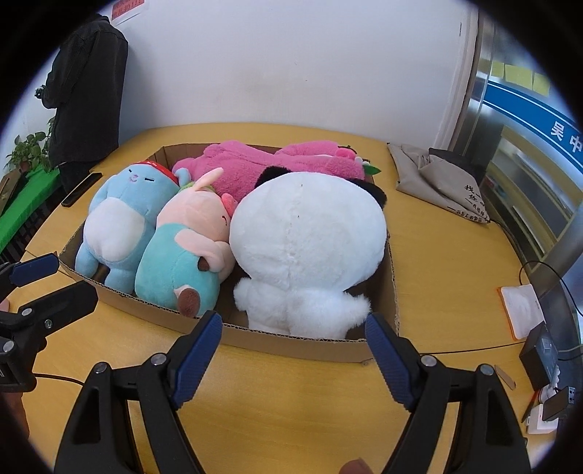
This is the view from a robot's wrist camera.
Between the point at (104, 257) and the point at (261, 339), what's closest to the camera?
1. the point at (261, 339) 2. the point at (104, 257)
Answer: 1. the point at (261, 339)
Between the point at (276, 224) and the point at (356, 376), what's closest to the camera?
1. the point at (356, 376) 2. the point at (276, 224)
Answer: 2. the point at (276, 224)
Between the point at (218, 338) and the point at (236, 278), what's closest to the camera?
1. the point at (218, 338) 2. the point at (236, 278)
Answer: 1. the point at (218, 338)
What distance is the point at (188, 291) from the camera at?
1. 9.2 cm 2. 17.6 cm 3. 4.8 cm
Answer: 2. 17.6 cm
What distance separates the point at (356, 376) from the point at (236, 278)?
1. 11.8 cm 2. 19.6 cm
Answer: 2. 19.6 cm
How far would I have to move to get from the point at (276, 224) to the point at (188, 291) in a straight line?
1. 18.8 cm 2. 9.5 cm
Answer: 2. 9.5 cm
